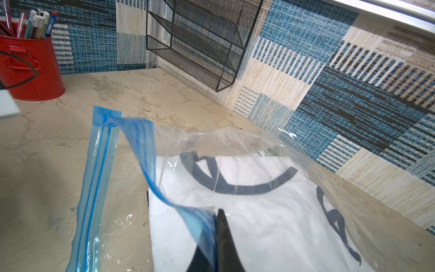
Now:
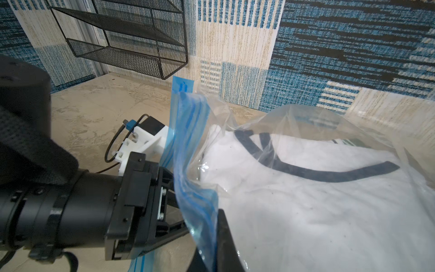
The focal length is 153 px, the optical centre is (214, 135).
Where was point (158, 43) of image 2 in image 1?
[213, 61]
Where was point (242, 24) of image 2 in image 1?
[286, 72]
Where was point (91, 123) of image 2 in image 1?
[152, 106]
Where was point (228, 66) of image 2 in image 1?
[264, 98]
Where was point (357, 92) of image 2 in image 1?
[358, 149]
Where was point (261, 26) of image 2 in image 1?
[299, 79]
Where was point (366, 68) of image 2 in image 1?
[367, 134]
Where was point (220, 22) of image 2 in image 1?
[269, 64]
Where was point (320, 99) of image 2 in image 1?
[329, 146]
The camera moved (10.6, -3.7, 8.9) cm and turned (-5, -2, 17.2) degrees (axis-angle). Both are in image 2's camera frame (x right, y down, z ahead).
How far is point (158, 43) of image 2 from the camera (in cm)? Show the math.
Same point in image 1: (213, 61)
Lens distortion: small, but non-square pixels can throw off triangulation
Estimated depth: about 48.2 cm
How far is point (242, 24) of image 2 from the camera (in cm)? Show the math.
Same point in image 1: (286, 72)
Lens distortion: small, but non-square pixels can throw off triangulation
Estimated depth: about 37.5 cm
